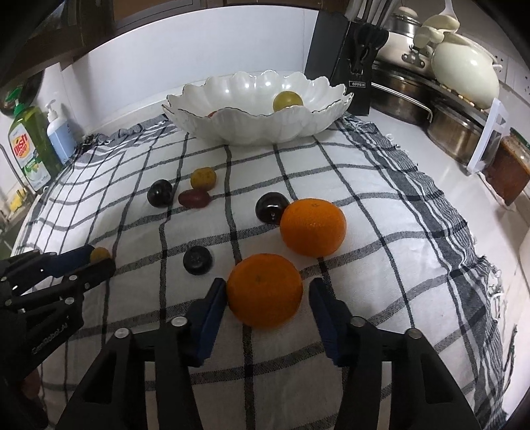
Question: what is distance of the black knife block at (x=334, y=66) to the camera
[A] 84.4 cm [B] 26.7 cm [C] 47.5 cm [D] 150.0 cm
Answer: [B] 26.7 cm

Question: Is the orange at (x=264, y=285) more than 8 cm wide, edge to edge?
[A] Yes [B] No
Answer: [B] No

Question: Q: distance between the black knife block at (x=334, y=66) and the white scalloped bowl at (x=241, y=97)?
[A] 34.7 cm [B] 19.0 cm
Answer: [B] 19.0 cm

